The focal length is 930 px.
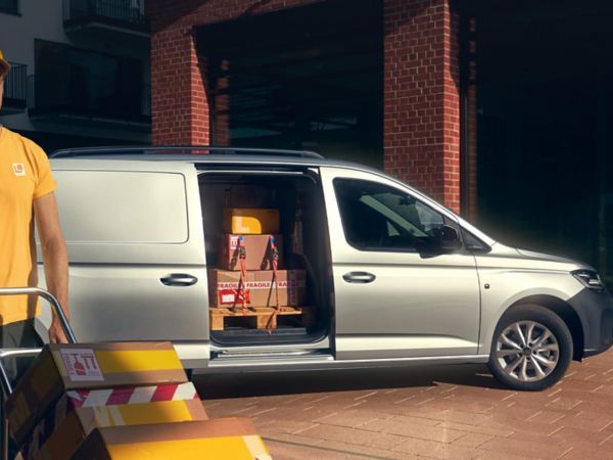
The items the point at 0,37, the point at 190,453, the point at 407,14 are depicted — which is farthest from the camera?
the point at 0,37

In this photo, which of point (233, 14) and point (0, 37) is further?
point (0, 37)

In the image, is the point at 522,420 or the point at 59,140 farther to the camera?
the point at 59,140

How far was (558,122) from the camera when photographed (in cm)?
1196

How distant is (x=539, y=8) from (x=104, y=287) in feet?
23.6

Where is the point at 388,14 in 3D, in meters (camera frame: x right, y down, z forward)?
(1.08, -2.82, 12.24)

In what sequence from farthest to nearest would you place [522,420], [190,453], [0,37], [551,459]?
1. [0,37]
2. [522,420]
3. [551,459]
4. [190,453]

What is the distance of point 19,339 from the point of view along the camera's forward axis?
373cm

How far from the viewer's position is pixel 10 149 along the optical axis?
3.64 metres

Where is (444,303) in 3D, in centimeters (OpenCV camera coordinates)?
(113, 60, 765)

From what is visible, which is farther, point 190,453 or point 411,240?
point 411,240

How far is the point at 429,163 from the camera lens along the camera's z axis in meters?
11.8

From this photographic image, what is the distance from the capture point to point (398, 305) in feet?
24.7

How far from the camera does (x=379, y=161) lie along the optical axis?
44.4 ft

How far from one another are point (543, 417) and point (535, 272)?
1.45 meters

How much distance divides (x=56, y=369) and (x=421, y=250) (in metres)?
5.04

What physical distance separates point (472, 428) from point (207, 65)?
367 inches

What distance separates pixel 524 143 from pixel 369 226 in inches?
183

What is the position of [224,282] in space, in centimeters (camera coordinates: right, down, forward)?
(-67, 43, 757)

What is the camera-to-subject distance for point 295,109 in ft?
45.5

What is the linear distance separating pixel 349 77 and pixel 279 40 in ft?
4.58

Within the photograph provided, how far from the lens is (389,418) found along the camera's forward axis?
22.7 feet

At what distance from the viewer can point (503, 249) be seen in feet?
26.3
